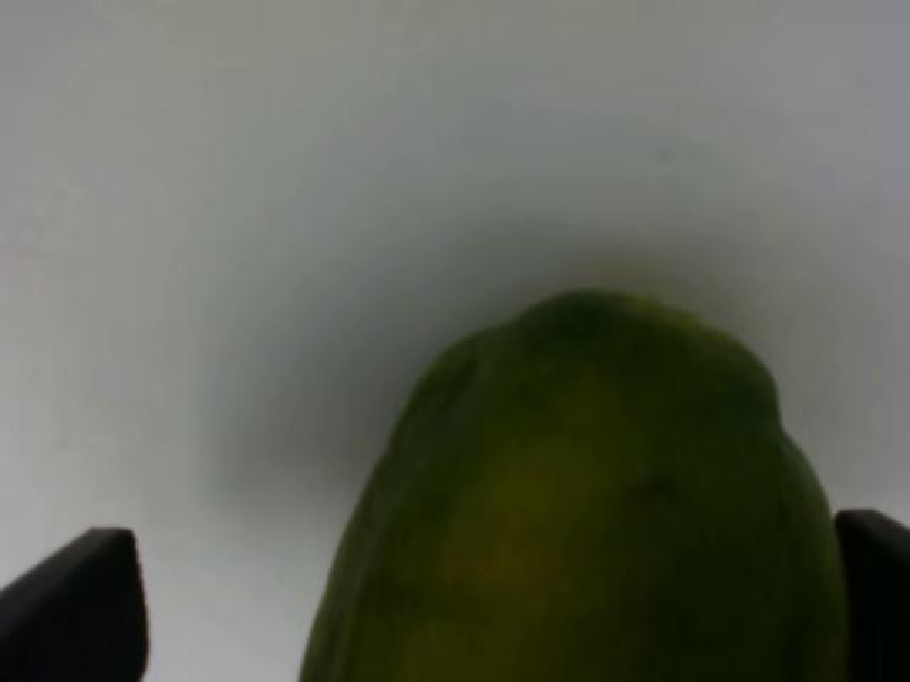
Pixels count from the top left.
the fruit near (592, 505) vertical misalignment, end effector frame = up: 22 mm
the fruit near (592, 505) offset left or right = right: 11 mm
